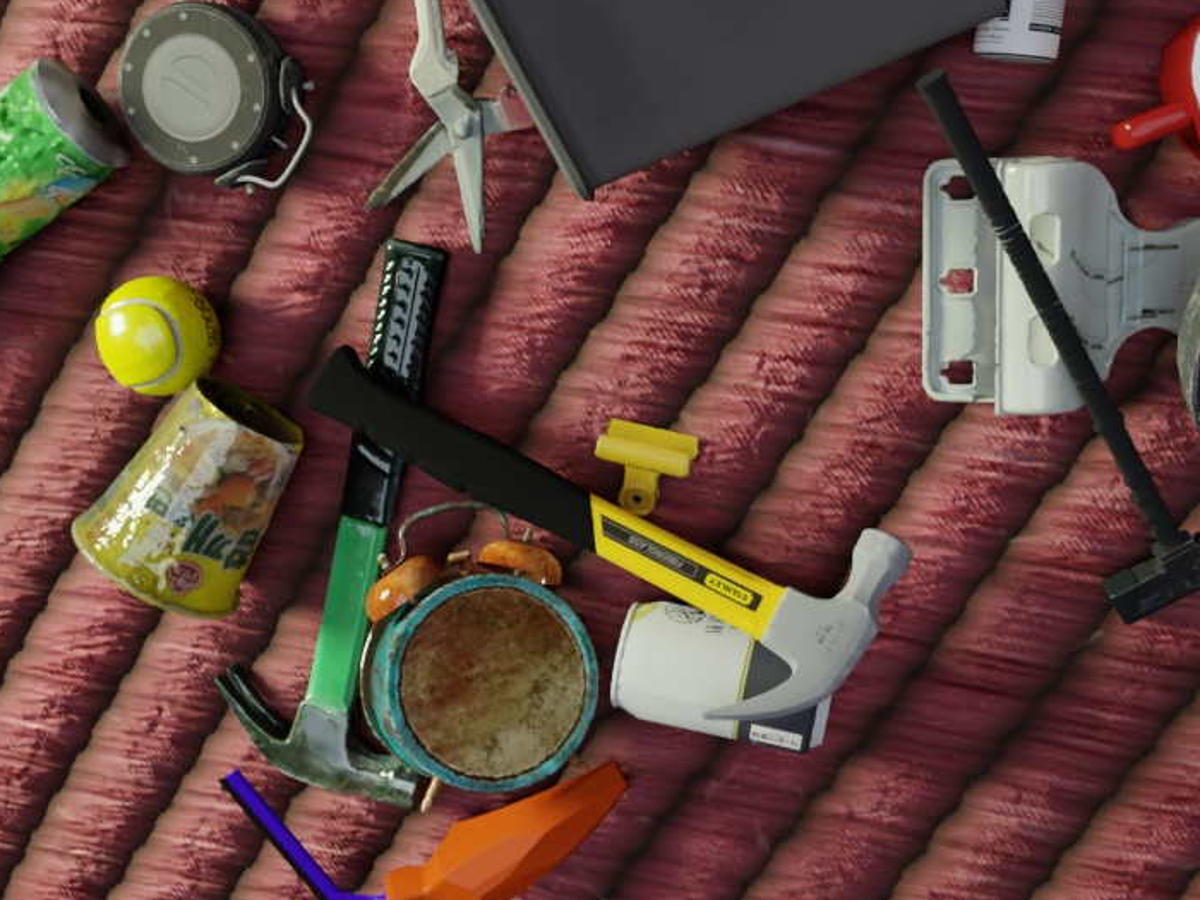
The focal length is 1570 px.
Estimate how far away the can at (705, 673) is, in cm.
84.7
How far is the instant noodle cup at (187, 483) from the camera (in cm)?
86.7
